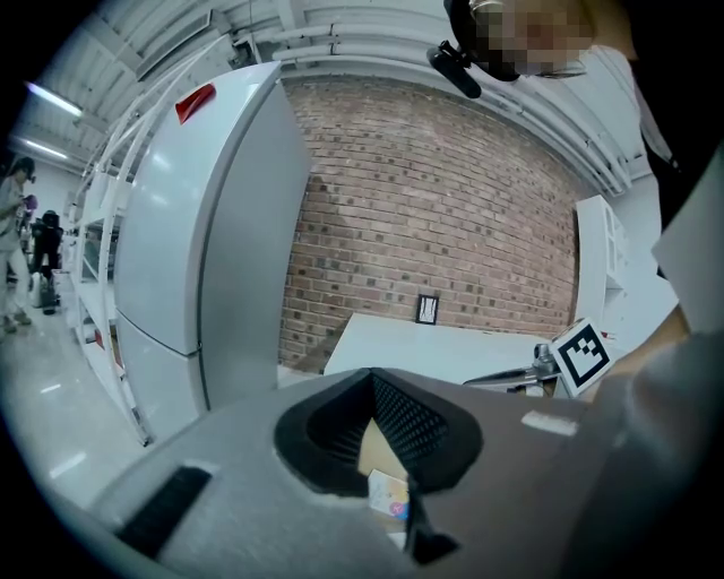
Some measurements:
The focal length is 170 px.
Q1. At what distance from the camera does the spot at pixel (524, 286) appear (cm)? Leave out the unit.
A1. 88.3

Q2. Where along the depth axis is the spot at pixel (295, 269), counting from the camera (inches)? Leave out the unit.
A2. 34.0

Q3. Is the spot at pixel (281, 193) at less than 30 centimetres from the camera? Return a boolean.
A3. False

